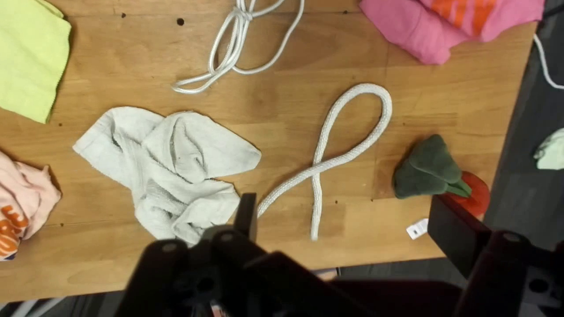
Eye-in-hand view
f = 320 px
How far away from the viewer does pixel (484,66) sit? About 50.1 centimeters.
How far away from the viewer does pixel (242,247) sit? About 10.9 centimeters.
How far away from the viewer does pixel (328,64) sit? About 47.2 centimeters.
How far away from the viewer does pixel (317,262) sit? About 63.1 centimeters.
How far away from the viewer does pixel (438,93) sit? About 51.1 centimeters.
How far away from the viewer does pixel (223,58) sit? About 45.0 centimeters.
